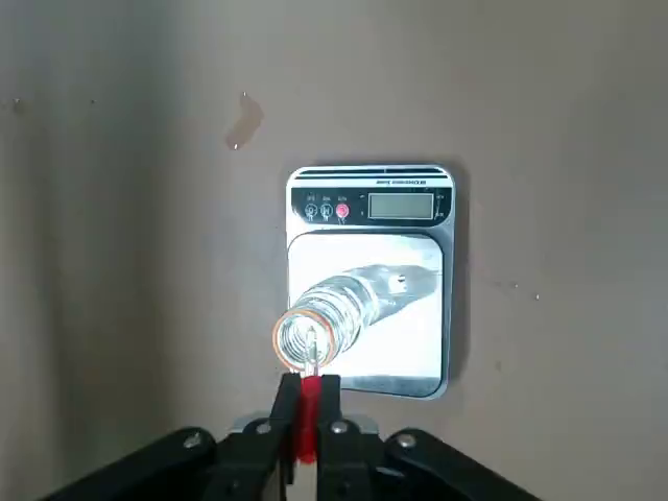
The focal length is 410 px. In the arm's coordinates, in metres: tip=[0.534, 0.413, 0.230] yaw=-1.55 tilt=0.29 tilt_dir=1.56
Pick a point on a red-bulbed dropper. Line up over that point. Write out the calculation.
Red-bulbed dropper: pixel (308, 412)
Where the gripper would land: (391, 292)
Error right in the picture: about 0.006 m (as if seen from straight overhead; perspective puts the point's pixel left of the landing spot)
Error up in the picture: about 0.005 m (as if seen from straight overhead; perspective puts the point's pixel below the landing spot)
Picture right, in the arm's axes = (cos(yaw), sin(yaw)) = (cos(-1.55), sin(-1.55)) = (0.021, -1.000)
Picture up, in the arm's axes = (-sin(yaw), cos(yaw)) = (1.000, 0.021)
Move = error right * picture right + error up * picture up = 0.006 * (0.021, -1.000) + 0.005 * (1.000, 0.021) = (0.005, -0.006) m
New position = tip + move = (0.534, 0.413) + (0.005, -0.006) = (0.539, 0.407) m
Distance to move = sqrt(0.005^2 + (-0.006)^2) = 0.008 m
Lined up already (within 0.02 m)? 0.008 < 0.02, so yes
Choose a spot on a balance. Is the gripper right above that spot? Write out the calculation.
Balance: pixel (402, 205)
Where the gripper would land: (391, 292)
Error right in the picture: about 0.007 m
Error up in the picture: about 0.074 m
Picture right, in the arm's axes = (cos(yaw), sin(yaw)) = (cos(-1.55), sin(-1.55)) = (0.021, -1.000)
Picture up, in the arm's axes = (-sin(yaw), cos(yaw)) = (1.000, 0.021)
Move = error right * picture right + error up * picture up = 0.007 * (0.021, -1.000) + 0.074 * (1.000, 0.021) = (0.074, -0.005) m
New position = tip + move = (0.534, 0.413) + (0.074, -0.005) = (0.608, 0.408) m
Distance to move = sqrt(0.074^2 + (-0.005)^2) = 0.074 m
Lined up (within 0.02 m)? 0.074 >= 0.02, so no
